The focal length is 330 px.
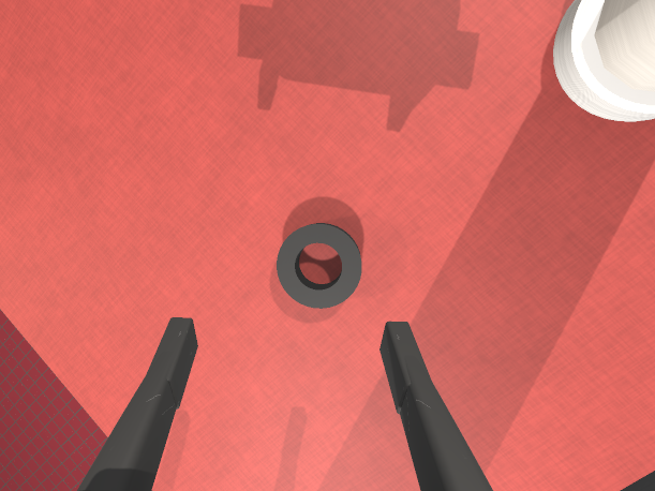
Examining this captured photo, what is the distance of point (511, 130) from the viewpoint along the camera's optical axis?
0.226 metres

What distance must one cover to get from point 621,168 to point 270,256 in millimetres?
226

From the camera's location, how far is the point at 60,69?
0.786 ft

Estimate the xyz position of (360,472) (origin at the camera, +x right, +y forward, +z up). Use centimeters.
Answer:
(2.1, 25.6, -17.1)

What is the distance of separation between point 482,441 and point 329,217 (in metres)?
0.189

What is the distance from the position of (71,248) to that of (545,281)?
1.176 feet

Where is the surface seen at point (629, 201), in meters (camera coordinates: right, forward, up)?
(0.179, 0.227, 0.027)

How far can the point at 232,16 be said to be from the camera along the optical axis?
0.228 metres

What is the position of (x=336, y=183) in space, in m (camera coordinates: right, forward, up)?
(0.003, 0.236, 0.044)

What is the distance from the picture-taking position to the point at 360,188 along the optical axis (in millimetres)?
235

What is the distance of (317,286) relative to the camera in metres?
0.234

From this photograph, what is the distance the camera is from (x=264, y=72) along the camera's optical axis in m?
0.231

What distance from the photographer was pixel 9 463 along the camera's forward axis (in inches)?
45.27

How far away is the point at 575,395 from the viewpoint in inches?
9.47

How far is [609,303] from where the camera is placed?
23.4 centimetres

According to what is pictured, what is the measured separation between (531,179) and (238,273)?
0.681 ft
